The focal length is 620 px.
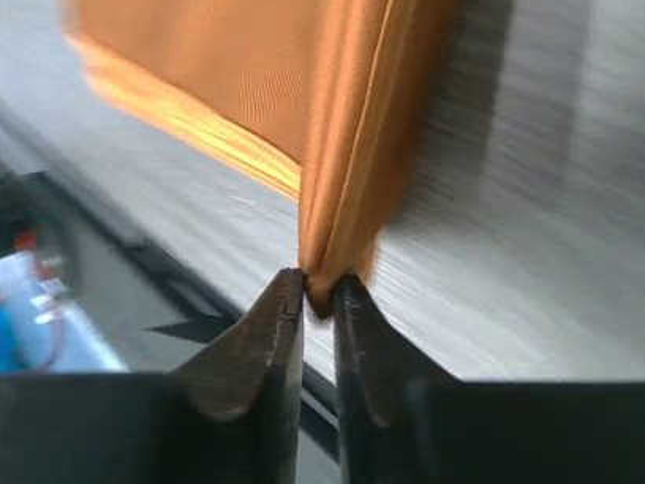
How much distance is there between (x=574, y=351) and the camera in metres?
0.144

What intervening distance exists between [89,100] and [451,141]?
242 millimetres

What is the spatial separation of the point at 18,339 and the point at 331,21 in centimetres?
79.6

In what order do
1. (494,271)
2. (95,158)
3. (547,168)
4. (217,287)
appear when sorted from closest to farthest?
(547,168) → (494,271) → (217,287) → (95,158)

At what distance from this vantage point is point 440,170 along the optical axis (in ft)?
0.508

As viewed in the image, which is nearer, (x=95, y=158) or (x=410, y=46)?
(x=410, y=46)

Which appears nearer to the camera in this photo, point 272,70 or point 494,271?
point 494,271

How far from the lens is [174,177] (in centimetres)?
28.0

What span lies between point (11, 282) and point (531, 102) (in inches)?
27.59

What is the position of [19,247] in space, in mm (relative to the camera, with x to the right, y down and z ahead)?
(-243, 4, 497)

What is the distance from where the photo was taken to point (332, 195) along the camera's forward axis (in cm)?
14.4

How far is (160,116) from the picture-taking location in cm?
25.5

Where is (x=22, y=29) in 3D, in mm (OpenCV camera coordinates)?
(-182, -129, 368)

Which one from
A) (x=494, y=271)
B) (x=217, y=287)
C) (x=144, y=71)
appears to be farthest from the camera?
(x=217, y=287)

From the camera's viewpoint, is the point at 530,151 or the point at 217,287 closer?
the point at 530,151

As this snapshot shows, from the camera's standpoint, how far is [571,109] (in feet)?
0.400

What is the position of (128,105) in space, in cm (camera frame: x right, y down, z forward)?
(-8.6, -6.1, 27.2)

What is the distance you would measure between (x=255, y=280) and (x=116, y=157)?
0.124 metres

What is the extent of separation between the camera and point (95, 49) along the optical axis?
0.278 meters

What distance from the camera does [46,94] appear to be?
38.0 cm

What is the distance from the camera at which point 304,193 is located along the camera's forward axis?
15.2 cm

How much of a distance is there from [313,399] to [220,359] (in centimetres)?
17.6

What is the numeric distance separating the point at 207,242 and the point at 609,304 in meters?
0.185
